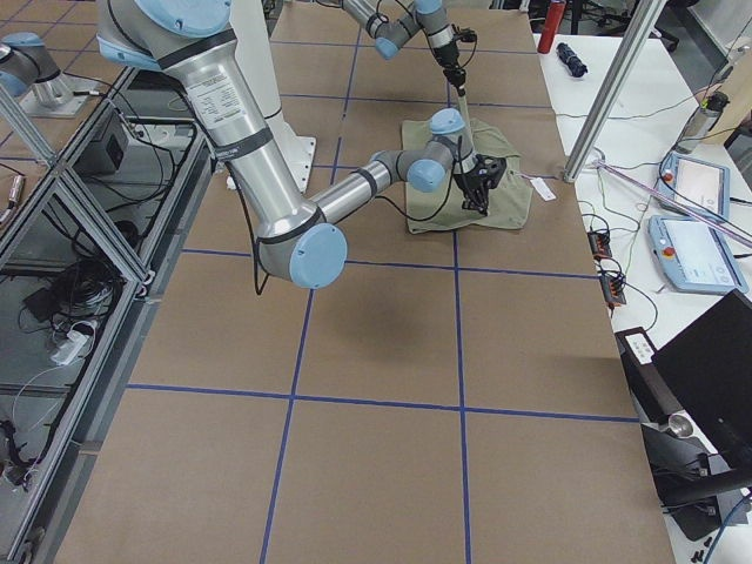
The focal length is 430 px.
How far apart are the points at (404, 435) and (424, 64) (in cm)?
155.6
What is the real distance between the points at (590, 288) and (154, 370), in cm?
115.5
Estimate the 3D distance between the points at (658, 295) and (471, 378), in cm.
69.9
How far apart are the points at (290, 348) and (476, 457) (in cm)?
50.5
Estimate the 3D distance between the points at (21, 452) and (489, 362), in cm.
176.5
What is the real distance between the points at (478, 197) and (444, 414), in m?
0.56
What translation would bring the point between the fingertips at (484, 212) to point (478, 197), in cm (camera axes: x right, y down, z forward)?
-3.4, -2.7, -7.2
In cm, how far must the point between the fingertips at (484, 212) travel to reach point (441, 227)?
13.8
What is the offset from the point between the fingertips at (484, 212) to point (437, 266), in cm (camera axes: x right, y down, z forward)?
-13.2, 15.3, 0.9
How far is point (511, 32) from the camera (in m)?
2.04
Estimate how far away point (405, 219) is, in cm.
132.5
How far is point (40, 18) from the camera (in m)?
2.13
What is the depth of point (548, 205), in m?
1.39
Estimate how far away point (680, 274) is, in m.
1.31
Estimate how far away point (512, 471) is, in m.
0.93
